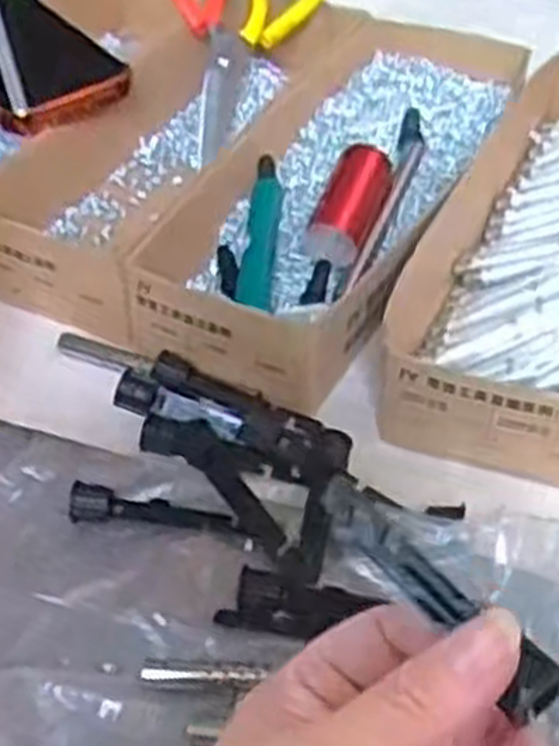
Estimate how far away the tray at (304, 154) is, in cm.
58.5
